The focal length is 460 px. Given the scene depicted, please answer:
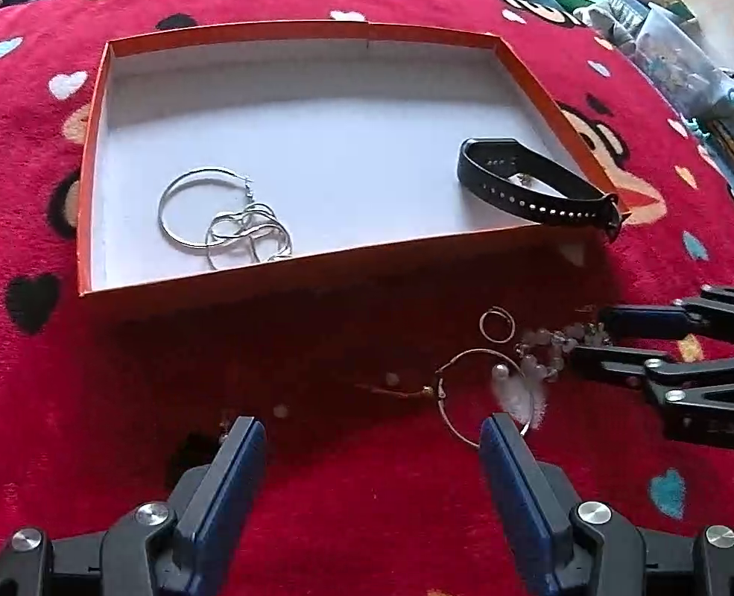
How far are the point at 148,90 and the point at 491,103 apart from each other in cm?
24.1

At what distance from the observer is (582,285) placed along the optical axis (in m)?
0.249

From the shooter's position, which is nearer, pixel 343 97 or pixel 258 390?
pixel 258 390

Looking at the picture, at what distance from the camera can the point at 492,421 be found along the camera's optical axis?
0.107 m

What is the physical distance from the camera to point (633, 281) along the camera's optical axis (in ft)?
0.861

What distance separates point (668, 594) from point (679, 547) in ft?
0.033

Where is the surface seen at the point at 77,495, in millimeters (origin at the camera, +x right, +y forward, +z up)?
(-114, 141, -76)

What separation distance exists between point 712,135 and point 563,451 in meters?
1.592

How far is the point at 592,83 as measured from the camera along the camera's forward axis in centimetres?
40.4

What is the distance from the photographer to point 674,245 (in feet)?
0.976

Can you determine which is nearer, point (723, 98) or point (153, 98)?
point (153, 98)

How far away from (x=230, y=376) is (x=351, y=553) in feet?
0.282

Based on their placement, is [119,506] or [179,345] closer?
[119,506]

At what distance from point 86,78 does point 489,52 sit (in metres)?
0.307

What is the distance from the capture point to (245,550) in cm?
14.8

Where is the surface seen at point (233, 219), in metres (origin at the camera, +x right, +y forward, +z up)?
(-0.065, 0.214, 0.038)

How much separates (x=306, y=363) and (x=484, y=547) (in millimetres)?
109

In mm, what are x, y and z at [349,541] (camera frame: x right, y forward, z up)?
(-7, 158, -93)

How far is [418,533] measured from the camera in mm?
165

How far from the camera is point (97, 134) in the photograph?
20.3 cm

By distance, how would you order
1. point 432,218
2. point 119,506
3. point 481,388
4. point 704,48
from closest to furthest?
point 119,506 → point 481,388 → point 432,218 → point 704,48

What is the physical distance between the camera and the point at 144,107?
237mm

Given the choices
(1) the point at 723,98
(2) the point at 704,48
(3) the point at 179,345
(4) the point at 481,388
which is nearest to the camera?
(3) the point at 179,345
